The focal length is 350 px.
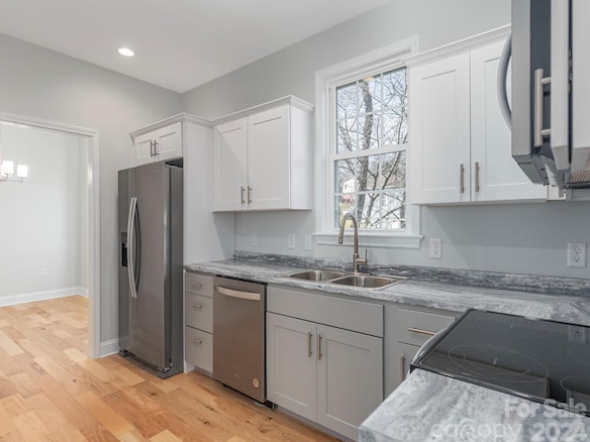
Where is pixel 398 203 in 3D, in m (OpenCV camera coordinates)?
(0.74, -0.13, 2.56)

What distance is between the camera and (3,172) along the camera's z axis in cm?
455

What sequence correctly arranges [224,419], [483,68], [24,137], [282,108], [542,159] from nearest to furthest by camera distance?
[542,159] → [483,68] → [224,419] → [282,108] → [24,137]

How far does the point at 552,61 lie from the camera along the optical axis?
481 millimetres

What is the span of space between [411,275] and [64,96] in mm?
3291

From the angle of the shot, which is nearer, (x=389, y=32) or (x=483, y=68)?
(x=483, y=68)

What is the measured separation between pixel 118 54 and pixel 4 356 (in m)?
2.99

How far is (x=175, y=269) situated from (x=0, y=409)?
1.44 meters

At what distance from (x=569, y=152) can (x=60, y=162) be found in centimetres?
673

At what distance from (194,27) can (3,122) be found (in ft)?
5.63

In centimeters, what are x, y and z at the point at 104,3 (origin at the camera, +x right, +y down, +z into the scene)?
(-133, -152, 241)

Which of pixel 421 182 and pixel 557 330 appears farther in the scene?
pixel 421 182

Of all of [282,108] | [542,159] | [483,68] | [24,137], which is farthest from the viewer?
[24,137]

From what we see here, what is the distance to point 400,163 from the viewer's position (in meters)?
2.54

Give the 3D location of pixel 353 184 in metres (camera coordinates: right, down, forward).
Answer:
(0.45, -0.29, 2.78)

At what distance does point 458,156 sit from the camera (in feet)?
6.16

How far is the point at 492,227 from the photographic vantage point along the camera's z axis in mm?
2053

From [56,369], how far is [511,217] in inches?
143

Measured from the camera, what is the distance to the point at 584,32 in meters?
0.46

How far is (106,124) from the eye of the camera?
3.40 metres

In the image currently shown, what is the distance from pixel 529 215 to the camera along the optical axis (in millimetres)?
1942

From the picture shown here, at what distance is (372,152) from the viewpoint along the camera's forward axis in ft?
8.70
